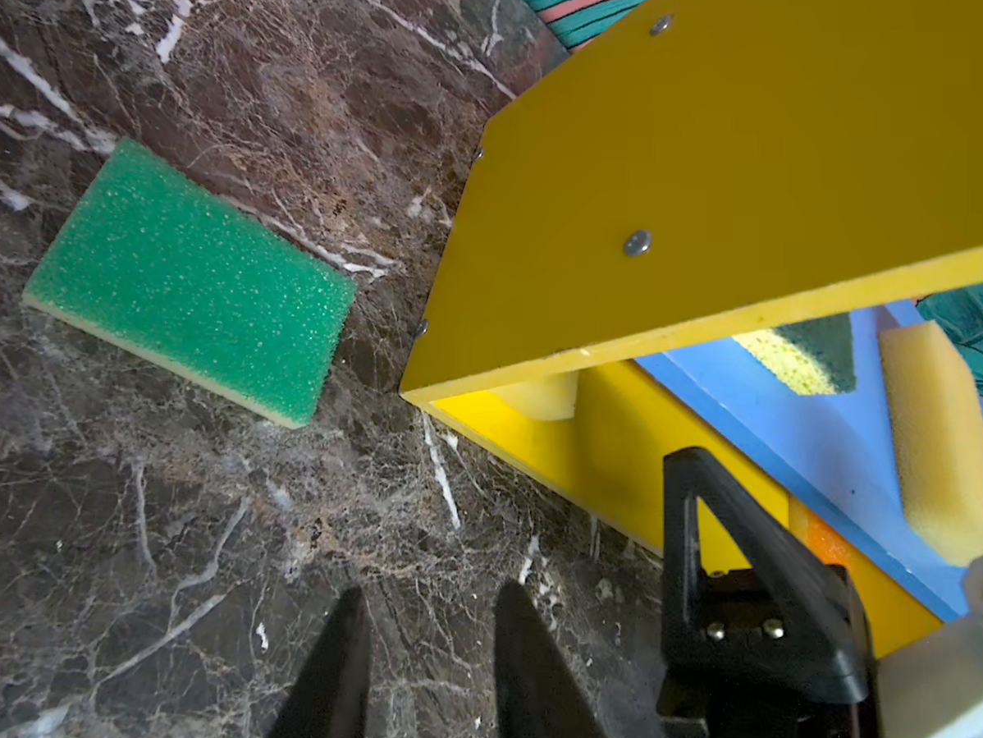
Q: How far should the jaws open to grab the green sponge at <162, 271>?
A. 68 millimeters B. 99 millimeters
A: A
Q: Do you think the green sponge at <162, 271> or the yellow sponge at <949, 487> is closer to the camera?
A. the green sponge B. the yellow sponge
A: A
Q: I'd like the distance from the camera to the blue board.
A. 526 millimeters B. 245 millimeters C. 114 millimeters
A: B
